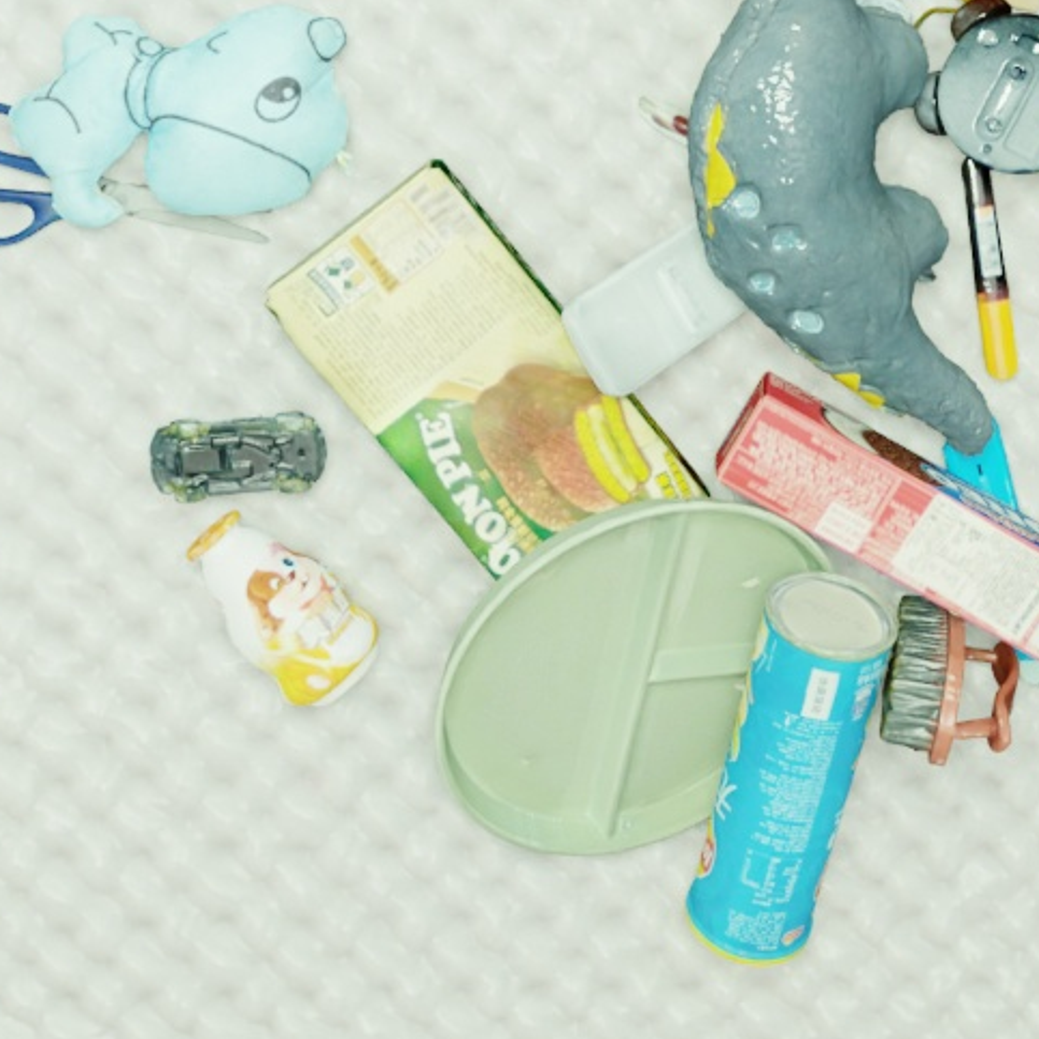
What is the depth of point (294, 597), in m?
0.999
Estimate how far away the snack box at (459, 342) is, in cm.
102.7
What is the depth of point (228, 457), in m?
1.015
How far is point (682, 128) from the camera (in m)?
1.040
